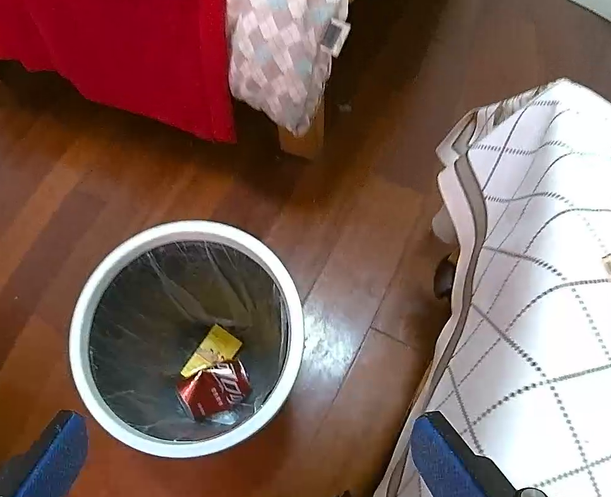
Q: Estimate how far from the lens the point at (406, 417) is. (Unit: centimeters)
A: 57.9 cm.
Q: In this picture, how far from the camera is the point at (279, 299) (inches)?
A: 15.6 in.
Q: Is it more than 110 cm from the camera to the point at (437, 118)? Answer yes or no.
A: No.
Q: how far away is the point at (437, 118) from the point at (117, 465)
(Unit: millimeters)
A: 1017 mm.
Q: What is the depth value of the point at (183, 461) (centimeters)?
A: 53.8 cm.
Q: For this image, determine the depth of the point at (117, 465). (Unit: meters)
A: 0.526 m.
